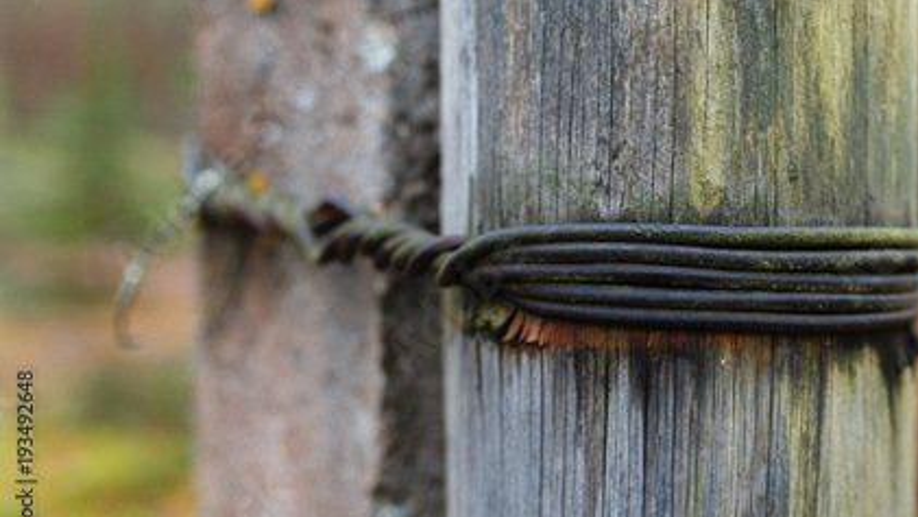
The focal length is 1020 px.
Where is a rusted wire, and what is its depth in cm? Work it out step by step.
Location: (615, 265)
Edge pixels: (131, 271), (916, 291)
Size in the image = √((916 - 131)² + (291 - 271)²) = 785 px
Physical size ≈ 26.0 cm
Depth = focal length × physical size / size in the image = 1020 × 26.0 / 785 = 33.8 cm
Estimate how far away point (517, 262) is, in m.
0.348
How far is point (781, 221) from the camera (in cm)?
34.2
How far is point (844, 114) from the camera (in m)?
0.351
